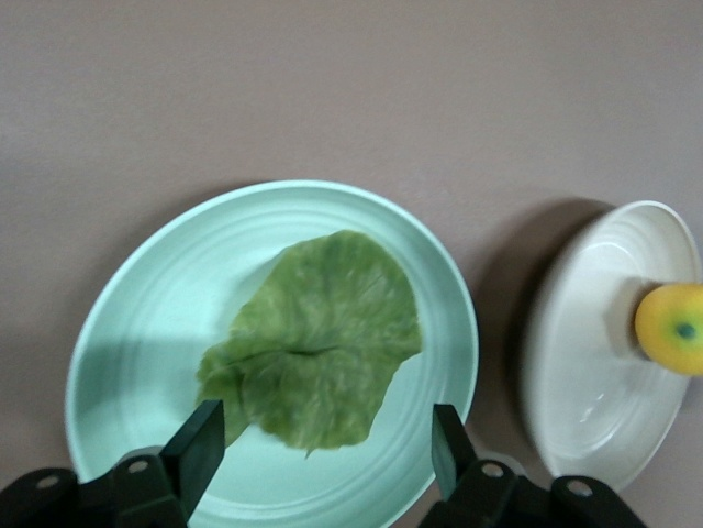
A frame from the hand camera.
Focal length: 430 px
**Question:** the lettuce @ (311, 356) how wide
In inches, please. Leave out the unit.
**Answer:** 3.5

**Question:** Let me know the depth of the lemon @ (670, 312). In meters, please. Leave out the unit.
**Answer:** 0.290

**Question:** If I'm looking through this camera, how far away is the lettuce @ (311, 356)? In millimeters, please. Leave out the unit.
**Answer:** 216

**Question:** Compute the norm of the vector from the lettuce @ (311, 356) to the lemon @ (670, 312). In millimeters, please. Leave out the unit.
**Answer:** 251

